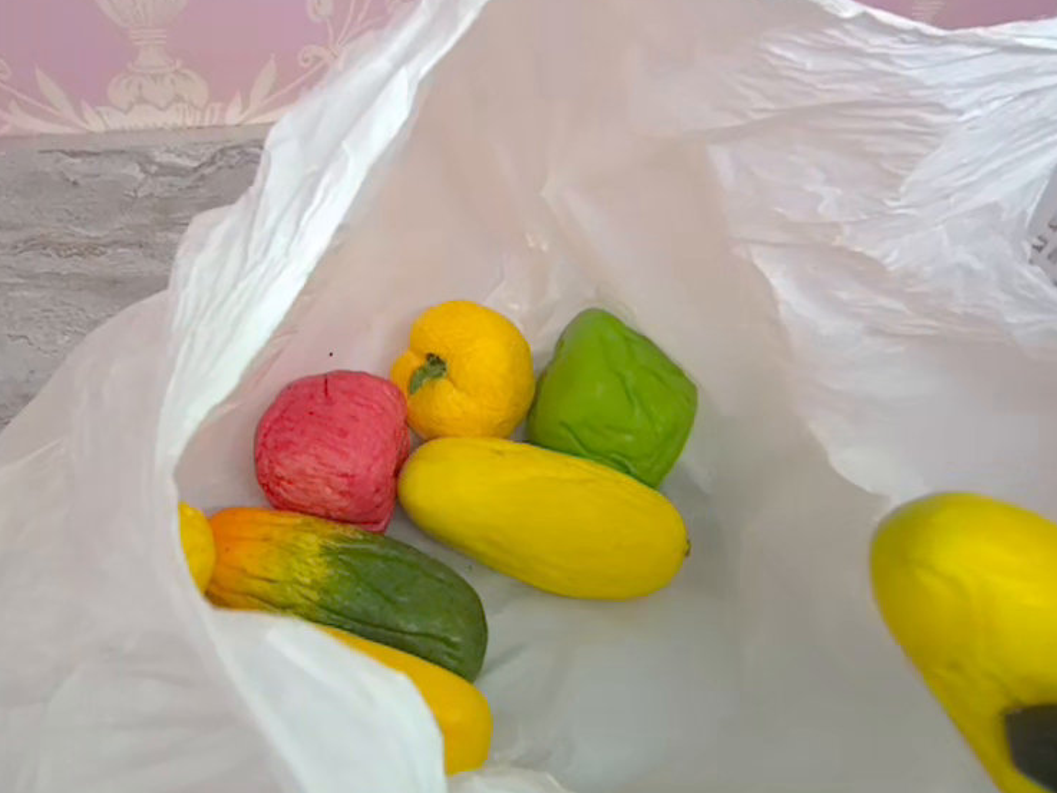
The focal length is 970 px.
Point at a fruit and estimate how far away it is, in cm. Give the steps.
Position in the image: (542, 516)
Opposite edges: (403, 470), (682, 563)
Span in pixels = √((682 - 403)² + (563 - 470)²) = 294 px
Physical span ≈ 12.2 cm
Depth = focal length · physical span / span in pixels = 970 · 12.2 / 294 = 40.3 cm
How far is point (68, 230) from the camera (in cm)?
56.5
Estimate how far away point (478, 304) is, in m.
0.427
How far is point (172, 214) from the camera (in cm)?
58.2
